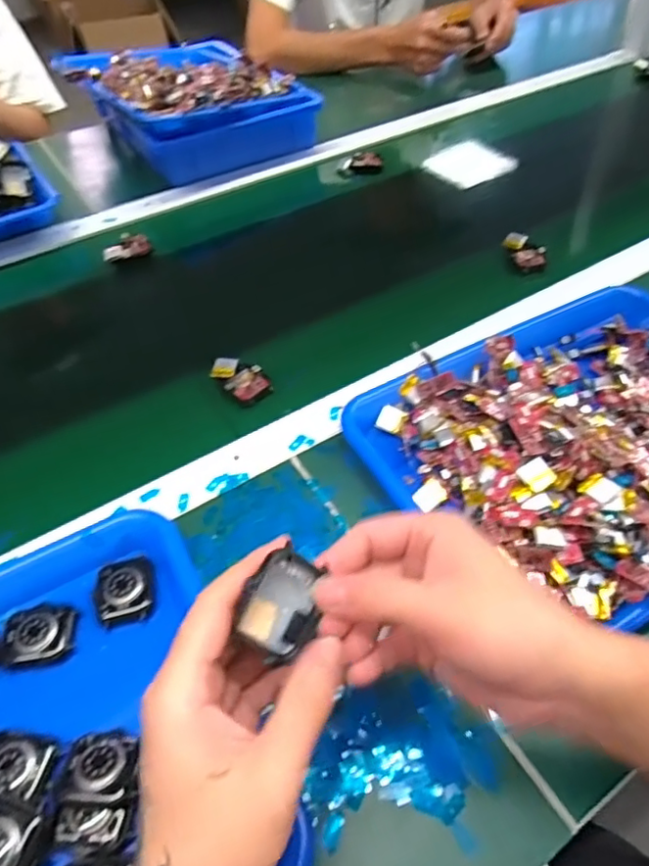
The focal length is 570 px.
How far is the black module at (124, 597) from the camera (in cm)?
38.3
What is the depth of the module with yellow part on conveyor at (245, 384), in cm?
51.3
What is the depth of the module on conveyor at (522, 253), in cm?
63.2
